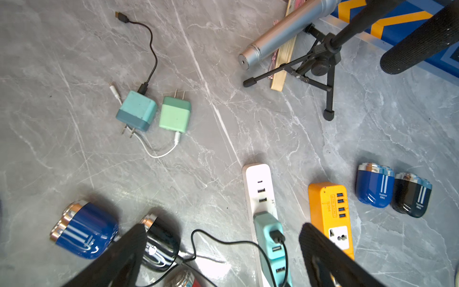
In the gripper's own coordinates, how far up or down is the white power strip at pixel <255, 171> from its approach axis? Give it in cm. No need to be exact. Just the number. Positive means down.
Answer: 7
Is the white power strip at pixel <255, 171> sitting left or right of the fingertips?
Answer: right
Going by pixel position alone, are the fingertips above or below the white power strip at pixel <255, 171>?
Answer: below
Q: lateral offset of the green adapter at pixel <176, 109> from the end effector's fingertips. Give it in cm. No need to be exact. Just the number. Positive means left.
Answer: 7
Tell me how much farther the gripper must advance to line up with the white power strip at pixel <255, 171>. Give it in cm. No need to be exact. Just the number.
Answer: 14
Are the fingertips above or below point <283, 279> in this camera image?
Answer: above
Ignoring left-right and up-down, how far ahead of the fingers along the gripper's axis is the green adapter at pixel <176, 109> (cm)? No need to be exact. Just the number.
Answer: 17
